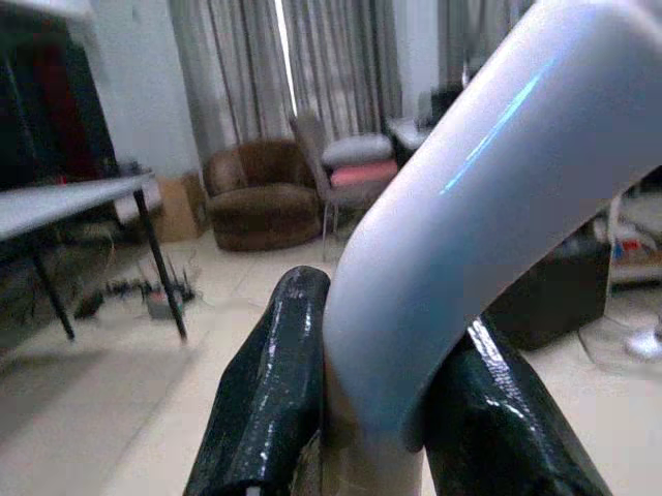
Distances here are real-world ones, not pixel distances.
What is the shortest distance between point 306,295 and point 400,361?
0.065 feet

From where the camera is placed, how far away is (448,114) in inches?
2.56

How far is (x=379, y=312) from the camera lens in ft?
0.20

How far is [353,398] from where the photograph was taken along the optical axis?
2.59 inches

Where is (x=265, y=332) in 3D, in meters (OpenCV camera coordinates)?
(-0.010, 0.014, 0.066)

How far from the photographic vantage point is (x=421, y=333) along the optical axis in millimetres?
61

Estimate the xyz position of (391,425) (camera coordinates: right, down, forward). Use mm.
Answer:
(10, 29, 67)

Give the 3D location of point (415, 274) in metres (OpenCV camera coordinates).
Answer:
(0.012, 0.004, 0.059)

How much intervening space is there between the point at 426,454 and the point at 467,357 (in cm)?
2.0

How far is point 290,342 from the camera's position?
0.205ft

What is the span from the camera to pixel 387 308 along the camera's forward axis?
61 millimetres

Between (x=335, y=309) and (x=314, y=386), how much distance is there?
0.01 meters

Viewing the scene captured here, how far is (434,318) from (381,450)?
26 mm

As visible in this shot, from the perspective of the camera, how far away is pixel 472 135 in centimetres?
6.0

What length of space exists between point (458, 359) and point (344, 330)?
1.8 centimetres

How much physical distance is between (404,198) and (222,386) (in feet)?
0.12

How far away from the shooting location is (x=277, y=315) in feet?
0.23

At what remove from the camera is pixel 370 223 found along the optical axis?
6.6cm
